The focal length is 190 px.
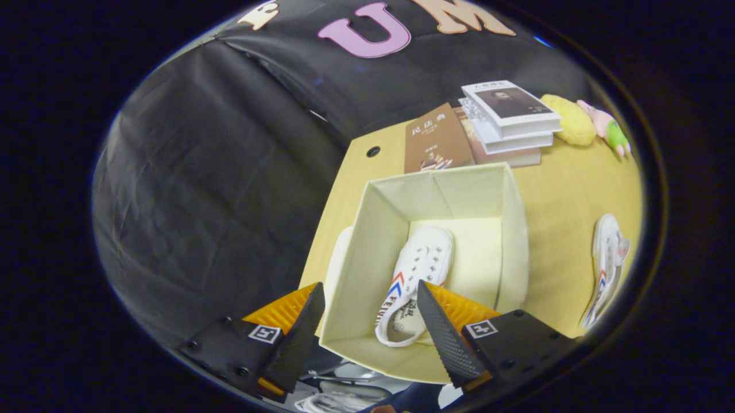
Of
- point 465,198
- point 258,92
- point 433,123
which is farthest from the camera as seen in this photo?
point 258,92

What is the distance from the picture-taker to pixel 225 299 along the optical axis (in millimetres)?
434

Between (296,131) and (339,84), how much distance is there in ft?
1.064

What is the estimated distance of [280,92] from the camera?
614mm

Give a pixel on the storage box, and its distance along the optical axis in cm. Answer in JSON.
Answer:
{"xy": [367, 230], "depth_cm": 27.3}

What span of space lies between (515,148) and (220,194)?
84.0cm

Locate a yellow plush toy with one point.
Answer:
[568,117]

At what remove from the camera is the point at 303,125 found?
2.418 feet

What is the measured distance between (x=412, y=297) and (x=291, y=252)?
1.808ft

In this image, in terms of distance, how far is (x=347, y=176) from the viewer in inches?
26.02

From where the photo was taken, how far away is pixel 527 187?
28.8 cm

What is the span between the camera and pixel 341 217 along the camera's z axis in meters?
0.551

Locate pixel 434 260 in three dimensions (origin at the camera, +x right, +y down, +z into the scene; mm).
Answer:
(95, 81, 269)

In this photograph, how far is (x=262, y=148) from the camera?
1.968ft

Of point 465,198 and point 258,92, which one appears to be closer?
point 465,198

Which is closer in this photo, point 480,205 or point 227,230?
point 480,205

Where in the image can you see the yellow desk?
(563,195)

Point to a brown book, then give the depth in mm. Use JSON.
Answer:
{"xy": [436, 141], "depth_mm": 420}

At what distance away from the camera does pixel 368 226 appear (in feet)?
0.908

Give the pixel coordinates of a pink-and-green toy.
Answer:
(609, 129)

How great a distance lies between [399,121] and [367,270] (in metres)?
0.827

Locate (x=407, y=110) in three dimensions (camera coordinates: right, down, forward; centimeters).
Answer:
(16.3, -54.9, 73.8)
